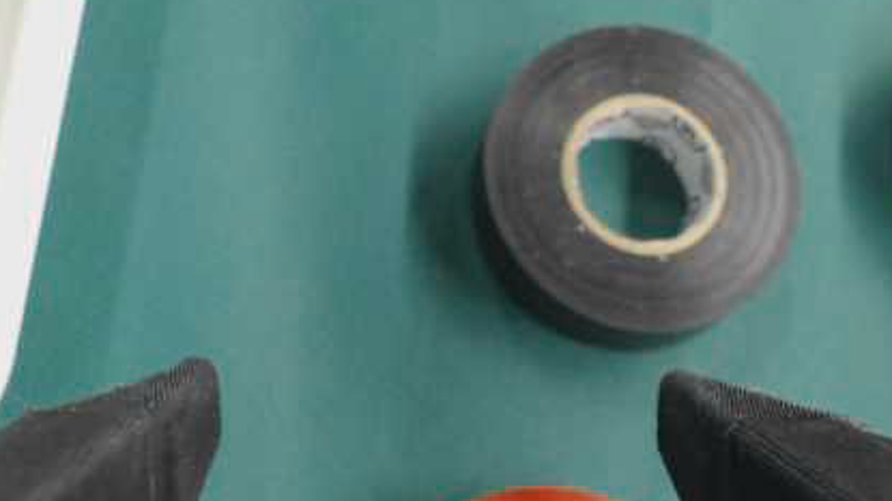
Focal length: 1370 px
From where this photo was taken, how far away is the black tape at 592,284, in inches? About 11.2 inches
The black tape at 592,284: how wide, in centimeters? About 6.9 centimeters
